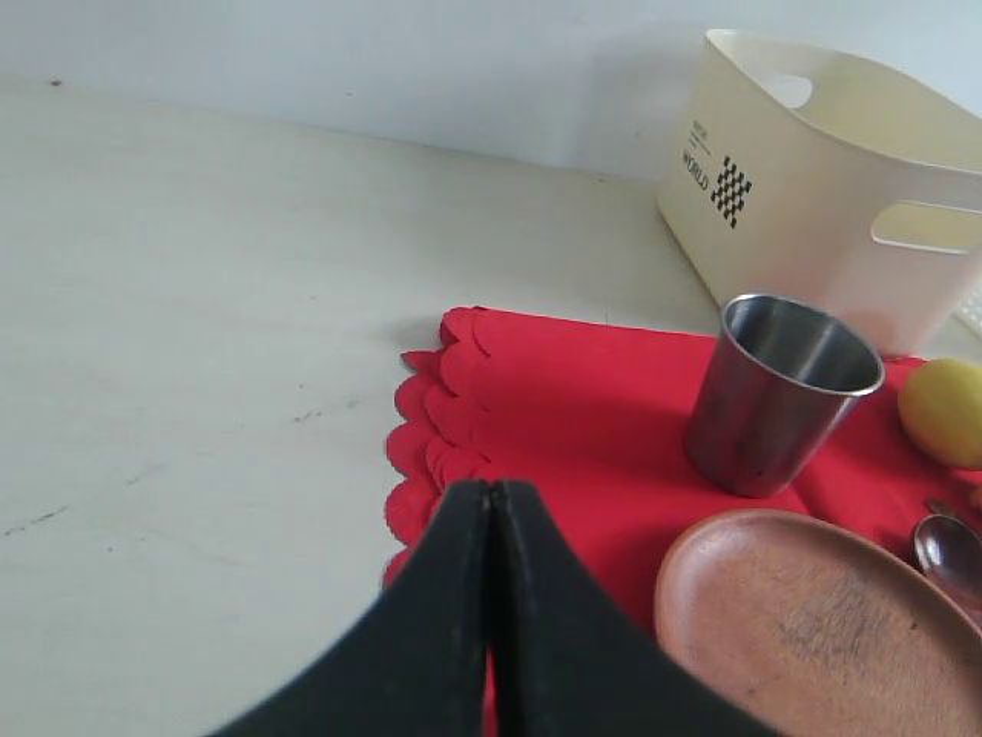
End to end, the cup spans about 9.7 cm.
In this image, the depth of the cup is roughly 33.0 cm.
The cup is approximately 6.7 cm in width.
